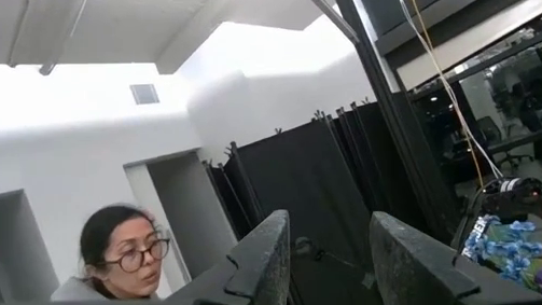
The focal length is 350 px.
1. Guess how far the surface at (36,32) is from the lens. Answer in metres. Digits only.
2.931
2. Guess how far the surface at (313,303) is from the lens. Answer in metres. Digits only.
2.608
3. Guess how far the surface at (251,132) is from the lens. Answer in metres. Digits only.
3.534
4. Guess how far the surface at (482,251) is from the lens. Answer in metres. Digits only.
0.608
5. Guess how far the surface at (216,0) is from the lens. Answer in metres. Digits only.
3.292
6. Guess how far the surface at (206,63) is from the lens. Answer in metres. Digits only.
3.786
